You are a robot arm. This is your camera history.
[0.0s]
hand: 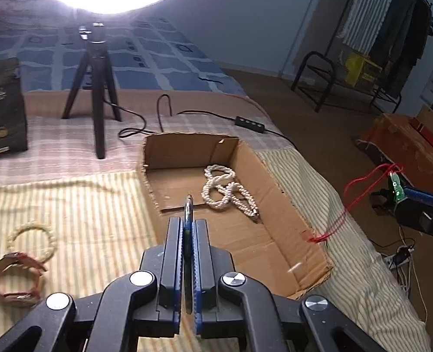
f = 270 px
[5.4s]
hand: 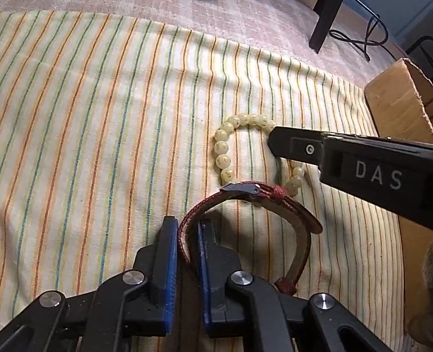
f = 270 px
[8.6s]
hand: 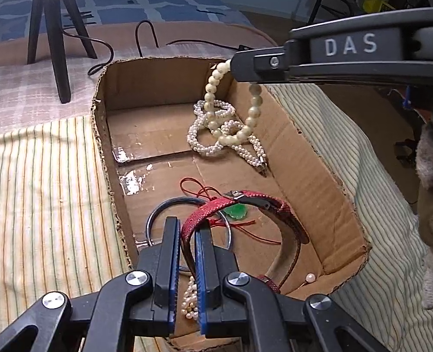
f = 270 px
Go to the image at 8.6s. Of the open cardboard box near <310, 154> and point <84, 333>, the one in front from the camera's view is point <84, 333>.
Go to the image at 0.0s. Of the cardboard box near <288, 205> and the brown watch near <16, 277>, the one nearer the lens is the brown watch.
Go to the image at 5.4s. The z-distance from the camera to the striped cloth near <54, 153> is 10.5 centimetres.
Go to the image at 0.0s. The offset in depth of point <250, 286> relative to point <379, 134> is -140.2 centimetres.
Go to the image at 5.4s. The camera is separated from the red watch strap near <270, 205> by 12.5 centimetres.
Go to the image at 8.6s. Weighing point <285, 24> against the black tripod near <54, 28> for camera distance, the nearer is the black tripod near <54, 28>.
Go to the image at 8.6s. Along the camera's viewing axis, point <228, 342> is 12.4 centimetres out.
